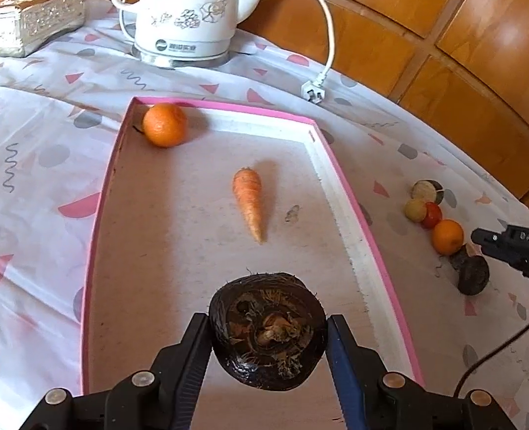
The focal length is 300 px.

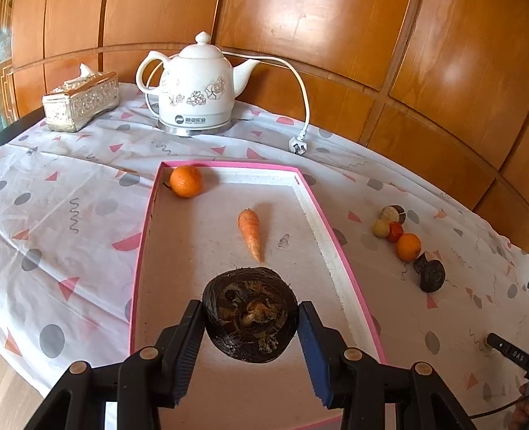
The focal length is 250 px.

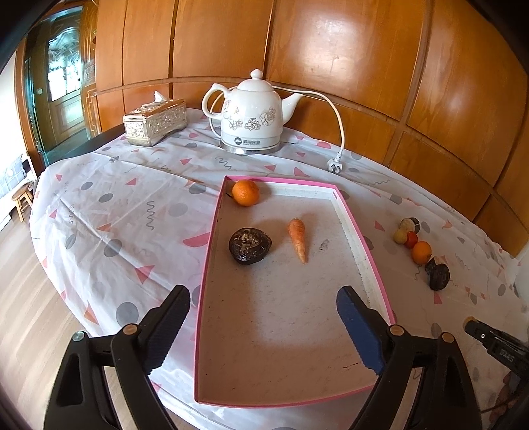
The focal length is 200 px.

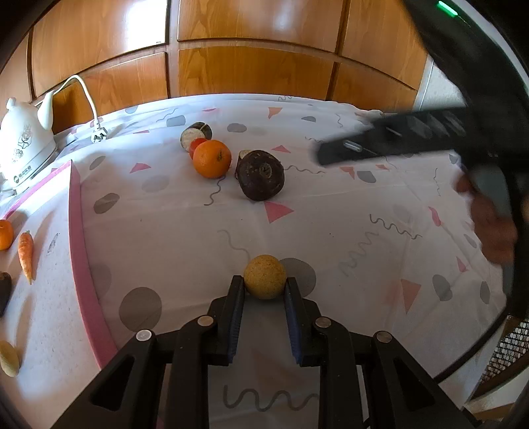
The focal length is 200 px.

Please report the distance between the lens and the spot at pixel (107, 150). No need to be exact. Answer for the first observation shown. 24 cm
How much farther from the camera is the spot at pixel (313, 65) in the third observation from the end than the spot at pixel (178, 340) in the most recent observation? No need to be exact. 38 cm
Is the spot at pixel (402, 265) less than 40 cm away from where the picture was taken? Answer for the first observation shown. yes
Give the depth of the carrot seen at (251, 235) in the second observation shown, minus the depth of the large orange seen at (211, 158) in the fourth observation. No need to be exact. 7 cm
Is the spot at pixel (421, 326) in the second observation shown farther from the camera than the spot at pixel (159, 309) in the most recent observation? yes
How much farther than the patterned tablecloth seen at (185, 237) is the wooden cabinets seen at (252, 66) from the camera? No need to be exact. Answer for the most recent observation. 19 cm
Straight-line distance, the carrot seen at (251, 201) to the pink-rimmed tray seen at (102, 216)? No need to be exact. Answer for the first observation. 10 cm
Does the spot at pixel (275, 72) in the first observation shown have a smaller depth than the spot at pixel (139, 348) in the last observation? no
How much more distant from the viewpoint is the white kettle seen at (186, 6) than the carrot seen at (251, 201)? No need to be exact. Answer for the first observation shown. 9 cm
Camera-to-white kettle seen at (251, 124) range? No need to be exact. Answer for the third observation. 38 cm
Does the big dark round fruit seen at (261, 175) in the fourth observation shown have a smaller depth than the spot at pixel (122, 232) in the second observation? yes
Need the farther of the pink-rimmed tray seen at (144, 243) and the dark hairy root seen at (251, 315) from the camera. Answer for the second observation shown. the pink-rimmed tray
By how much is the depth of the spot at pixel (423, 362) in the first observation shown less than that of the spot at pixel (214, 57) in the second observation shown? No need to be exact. 17 cm
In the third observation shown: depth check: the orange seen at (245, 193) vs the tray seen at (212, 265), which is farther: the orange
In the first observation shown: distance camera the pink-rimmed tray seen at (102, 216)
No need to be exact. 17 cm
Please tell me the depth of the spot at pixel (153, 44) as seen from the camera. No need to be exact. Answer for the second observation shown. 47 cm
